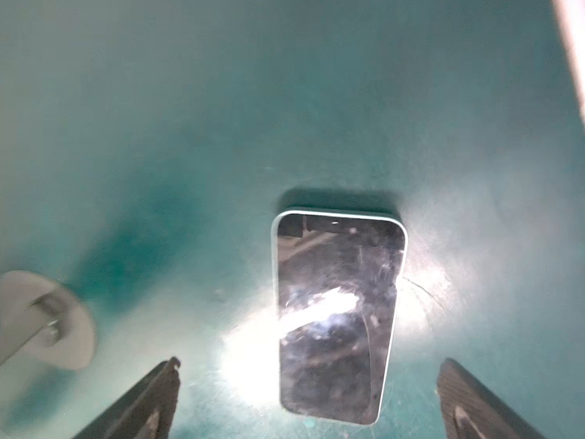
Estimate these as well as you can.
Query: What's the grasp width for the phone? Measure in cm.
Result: 7.3 centimeters
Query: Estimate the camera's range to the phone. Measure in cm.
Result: 15.2 centimeters
